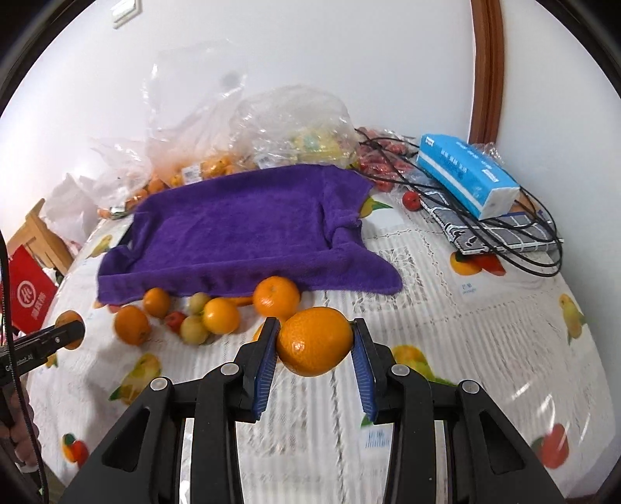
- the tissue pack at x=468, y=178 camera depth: 25.5cm.
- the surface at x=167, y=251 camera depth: 29.2cm.
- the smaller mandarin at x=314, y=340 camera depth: 10.0cm.
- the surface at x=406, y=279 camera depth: 23.0cm.
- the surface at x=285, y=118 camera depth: 30.0cm.
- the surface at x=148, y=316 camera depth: 22.4cm.
